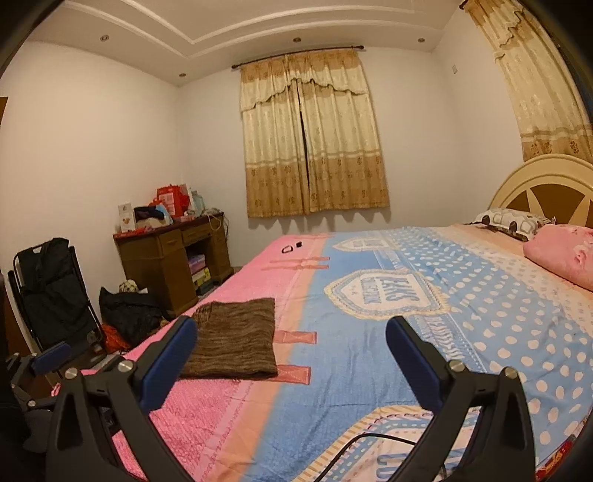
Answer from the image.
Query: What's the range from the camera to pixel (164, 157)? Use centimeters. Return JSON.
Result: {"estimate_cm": 212.9}
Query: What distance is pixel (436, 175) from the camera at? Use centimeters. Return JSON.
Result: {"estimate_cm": 190.0}
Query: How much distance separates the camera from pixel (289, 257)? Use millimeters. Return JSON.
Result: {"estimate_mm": 1072}
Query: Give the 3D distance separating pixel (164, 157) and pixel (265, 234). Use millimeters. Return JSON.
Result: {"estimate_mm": 1499}
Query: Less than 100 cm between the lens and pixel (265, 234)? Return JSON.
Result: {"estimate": false}
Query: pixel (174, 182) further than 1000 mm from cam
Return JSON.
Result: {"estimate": true}
